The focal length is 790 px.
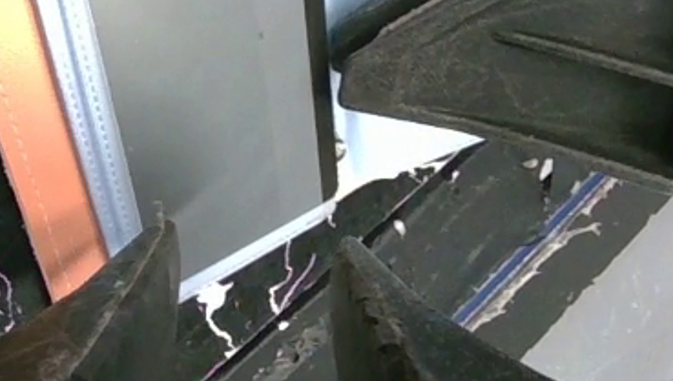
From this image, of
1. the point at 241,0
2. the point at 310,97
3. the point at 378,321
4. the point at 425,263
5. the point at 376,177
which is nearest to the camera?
the point at 378,321

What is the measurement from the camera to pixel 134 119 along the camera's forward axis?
153mm

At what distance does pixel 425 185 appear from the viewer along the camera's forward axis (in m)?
0.253

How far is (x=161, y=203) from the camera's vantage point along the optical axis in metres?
0.166

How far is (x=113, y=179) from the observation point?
15.6cm

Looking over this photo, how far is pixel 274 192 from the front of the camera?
187mm

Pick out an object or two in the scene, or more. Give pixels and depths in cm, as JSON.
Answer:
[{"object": "grey card", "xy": [205, 53], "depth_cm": 15.8}]

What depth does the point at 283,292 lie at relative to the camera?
22.3 centimetres

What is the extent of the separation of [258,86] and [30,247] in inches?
2.33

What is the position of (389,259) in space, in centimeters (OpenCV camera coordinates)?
(1.6, 2.2, 25.6)

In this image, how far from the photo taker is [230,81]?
16.5 cm

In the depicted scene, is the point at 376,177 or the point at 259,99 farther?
the point at 376,177

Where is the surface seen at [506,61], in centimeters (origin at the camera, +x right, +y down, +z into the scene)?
(3.6, -2.8, 17.1)

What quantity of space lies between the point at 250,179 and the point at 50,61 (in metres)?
0.056

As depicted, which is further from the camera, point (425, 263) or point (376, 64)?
point (425, 263)

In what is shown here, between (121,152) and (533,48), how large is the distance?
8.8cm

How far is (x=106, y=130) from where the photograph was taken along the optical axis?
0.150m
